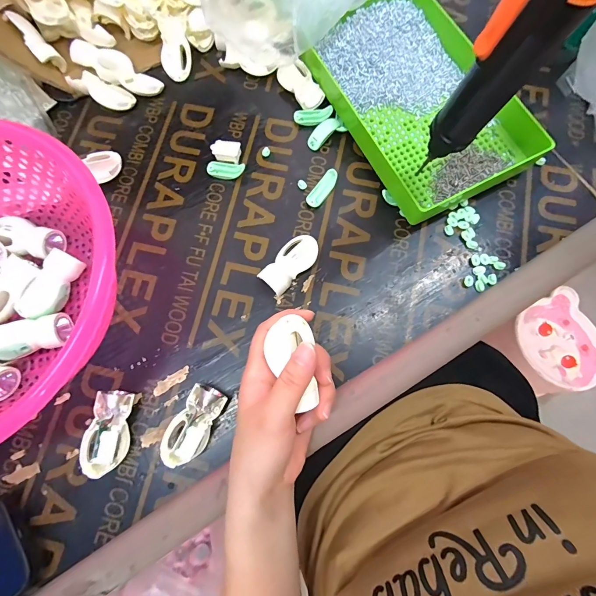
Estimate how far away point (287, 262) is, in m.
0.313
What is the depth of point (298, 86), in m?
0.366
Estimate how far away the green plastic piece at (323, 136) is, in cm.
35.5
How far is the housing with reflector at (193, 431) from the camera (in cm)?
28.2
